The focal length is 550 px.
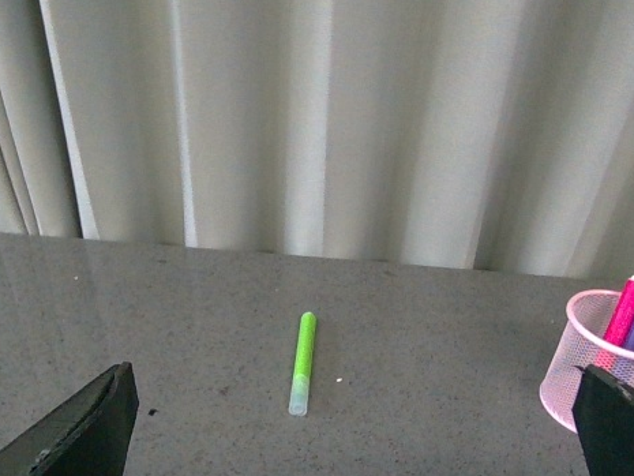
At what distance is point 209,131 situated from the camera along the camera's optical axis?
0.615m

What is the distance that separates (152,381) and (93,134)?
1.000 ft

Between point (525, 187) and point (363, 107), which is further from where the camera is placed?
point (525, 187)

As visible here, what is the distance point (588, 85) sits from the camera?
1.911 feet

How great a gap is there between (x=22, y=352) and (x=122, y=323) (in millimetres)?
95

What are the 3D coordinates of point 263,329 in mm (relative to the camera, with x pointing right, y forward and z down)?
(-54, 550, 93)

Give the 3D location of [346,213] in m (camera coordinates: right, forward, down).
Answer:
(0.036, 0.660, -0.029)

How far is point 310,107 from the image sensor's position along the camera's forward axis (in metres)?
0.600

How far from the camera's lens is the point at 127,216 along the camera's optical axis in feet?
2.276

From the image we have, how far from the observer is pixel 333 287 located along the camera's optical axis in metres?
0.634

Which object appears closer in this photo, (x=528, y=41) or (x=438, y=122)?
(x=528, y=41)

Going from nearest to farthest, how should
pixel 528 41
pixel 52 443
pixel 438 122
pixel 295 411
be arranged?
pixel 52 443
pixel 295 411
pixel 528 41
pixel 438 122

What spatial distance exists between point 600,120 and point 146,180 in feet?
1.713

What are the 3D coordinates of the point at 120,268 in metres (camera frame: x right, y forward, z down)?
(-0.235, 0.644, 0.036)

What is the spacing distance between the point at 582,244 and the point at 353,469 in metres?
0.432

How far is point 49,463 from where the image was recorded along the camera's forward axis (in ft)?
0.227

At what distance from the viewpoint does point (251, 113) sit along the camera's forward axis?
0.620 meters

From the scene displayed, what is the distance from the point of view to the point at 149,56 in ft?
1.969

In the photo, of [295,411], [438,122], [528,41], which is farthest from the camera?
[438,122]

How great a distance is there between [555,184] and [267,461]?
0.455m

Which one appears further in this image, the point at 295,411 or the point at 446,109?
the point at 446,109

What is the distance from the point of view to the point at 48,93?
2.016 feet

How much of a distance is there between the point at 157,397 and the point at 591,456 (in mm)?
418
